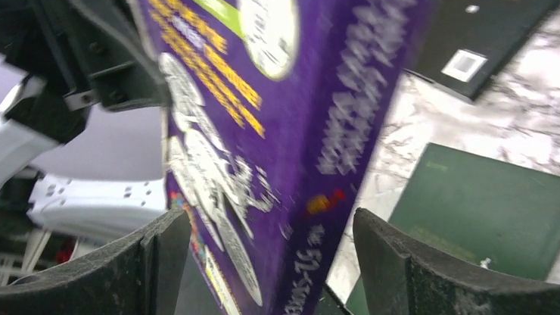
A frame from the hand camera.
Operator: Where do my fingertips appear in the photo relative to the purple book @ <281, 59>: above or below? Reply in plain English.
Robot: The fingertips appear below the purple book @ <281, 59> in the photo.
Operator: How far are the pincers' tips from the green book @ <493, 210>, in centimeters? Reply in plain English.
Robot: Distance from the claw tips to the green book @ <493, 210> is estimated at 26.1 centimeters.
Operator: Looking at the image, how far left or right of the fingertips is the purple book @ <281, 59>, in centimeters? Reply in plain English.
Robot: To be in line with the purple book @ <281, 59>, the fingertips should slide 0.5 centimeters to the right.
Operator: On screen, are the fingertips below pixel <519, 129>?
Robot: Yes.
